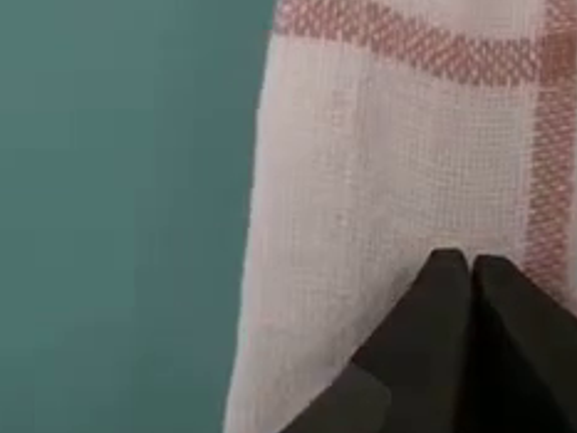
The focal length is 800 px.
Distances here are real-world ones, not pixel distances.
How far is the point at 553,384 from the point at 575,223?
0.131ft

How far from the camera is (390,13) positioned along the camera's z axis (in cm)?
11.0

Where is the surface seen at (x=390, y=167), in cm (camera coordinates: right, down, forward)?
(1.4, -0.7, 11.0)

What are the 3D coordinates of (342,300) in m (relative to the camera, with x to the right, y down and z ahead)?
(0.008, 0.011, 0.108)

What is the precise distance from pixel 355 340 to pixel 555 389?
4.1 centimetres

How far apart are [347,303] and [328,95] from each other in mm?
28

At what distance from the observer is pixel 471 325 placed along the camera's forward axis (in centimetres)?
8.7

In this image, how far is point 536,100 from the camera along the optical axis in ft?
0.361

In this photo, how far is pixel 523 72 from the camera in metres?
0.111

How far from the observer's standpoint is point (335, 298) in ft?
0.355

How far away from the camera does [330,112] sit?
108 millimetres

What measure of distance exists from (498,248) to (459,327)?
0.028 metres

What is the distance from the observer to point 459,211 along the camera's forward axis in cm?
11.1

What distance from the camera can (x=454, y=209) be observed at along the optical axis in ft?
0.365

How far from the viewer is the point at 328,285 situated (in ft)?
0.354

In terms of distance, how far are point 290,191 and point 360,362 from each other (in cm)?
3.7

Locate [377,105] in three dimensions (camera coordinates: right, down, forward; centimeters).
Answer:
(1.2, -1.5, 10.9)
